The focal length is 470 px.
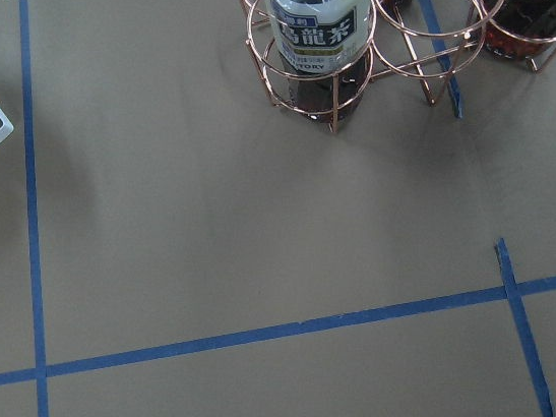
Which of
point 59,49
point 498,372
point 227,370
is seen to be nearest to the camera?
point 498,372

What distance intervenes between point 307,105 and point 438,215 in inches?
5.50

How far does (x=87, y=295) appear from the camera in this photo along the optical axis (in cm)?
42.2

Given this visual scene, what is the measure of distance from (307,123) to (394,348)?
7.97 inches

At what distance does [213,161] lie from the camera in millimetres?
430

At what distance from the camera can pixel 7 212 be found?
0.451m

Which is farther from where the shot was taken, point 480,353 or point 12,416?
point 12,416

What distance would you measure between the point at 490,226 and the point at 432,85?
0.129m

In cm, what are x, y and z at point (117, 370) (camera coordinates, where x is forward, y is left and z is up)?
(40.4, 13.8, -13.9)

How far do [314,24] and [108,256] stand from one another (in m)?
0.282

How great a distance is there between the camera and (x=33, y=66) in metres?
0.481

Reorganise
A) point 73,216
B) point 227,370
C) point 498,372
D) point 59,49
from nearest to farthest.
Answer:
point 498,372 < point 227,370 < point 73,216 < point 59,49

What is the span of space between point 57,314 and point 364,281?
273 millimetres

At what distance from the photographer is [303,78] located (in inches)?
12.21

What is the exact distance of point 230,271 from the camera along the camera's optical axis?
40.7 centimetres

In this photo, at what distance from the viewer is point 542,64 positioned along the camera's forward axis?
40.1cm

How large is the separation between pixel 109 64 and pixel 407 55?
0.288m

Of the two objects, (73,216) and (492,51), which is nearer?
(492,51)

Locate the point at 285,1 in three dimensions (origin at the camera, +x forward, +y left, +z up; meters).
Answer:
(0.251, -0.004, 0.110)

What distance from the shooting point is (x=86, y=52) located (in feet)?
1.557

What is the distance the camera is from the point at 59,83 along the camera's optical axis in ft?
1.548

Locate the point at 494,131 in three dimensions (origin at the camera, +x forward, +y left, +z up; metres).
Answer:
(0.397, -0.180, 0.064)

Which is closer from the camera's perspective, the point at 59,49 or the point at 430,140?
the point at 430,140
